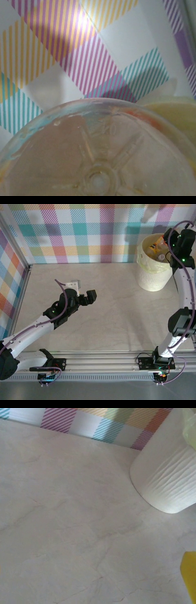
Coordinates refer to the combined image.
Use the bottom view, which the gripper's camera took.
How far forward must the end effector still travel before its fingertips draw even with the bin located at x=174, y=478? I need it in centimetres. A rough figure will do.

35 cm in the pointing direction.

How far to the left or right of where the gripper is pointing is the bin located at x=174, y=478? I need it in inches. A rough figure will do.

8 in right, more or less.

